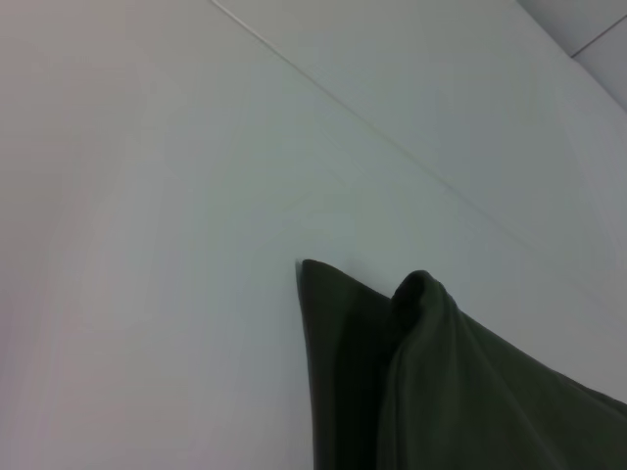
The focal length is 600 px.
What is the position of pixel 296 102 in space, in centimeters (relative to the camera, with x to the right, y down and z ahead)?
(-0.6, -7.4, 32.2)

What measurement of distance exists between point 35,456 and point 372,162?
0.243 metres

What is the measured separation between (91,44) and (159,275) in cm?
10.4

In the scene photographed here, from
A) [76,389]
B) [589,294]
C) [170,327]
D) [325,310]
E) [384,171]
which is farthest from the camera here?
[589,294]

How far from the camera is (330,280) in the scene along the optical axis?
10.16 inches

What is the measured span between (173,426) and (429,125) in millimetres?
313

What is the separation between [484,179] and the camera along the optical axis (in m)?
0.445

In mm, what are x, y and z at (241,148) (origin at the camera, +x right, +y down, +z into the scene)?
(-30, -42, 270)

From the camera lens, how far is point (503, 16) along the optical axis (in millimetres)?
766

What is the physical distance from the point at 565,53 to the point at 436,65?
0.506m

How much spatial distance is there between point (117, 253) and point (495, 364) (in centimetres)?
20.9

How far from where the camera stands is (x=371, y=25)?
1.492ft

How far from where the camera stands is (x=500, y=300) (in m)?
0.361

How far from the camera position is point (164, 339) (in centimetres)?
19.2

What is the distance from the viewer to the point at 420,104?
0.438 metres

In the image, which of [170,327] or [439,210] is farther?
[439,210]

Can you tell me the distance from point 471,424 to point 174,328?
0.497 feet

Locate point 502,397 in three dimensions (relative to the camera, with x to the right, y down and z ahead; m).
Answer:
(0.097, 0.078, 0.299)

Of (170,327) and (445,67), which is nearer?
(170,327)

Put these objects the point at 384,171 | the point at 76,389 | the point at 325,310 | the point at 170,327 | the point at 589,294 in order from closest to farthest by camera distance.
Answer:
the point at 76,389, the point at 170,327, the point at 325,310, the point at 384,171, the point at 589,294

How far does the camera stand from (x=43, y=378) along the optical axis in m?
0.161

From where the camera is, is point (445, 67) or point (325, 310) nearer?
point (325, 310)

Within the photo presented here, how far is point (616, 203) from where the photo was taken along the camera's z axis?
26.15 inches
